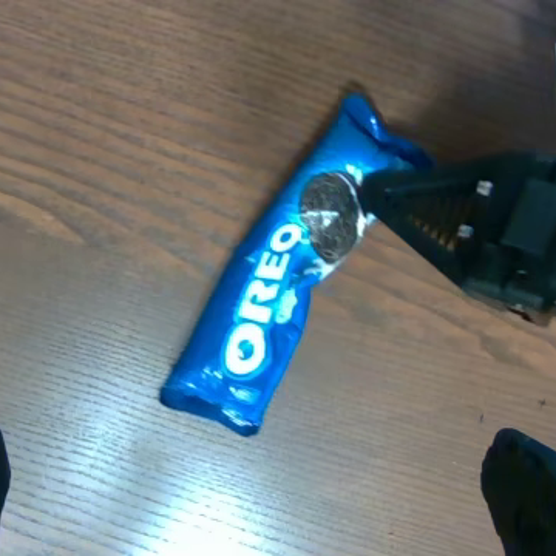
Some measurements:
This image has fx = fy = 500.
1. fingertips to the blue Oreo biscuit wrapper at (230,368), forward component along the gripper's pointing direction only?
About 15.4 cm.
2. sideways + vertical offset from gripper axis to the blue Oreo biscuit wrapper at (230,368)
0.7 cm left; 9.2 cm down.
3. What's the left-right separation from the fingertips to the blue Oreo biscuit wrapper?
0.7 cm left.
